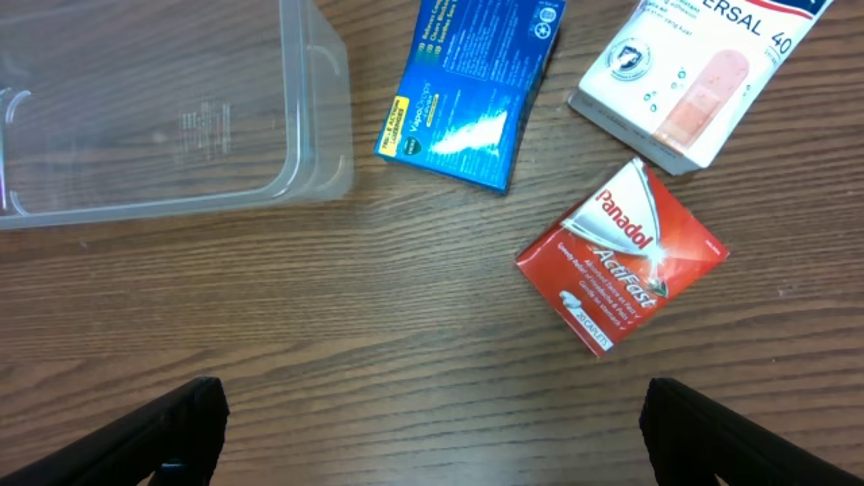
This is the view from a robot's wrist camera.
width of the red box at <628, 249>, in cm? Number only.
8.5
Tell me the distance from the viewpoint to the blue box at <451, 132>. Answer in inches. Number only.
9.8
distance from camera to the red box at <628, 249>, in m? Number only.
0.234
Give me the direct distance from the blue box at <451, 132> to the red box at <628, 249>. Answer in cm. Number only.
11.6
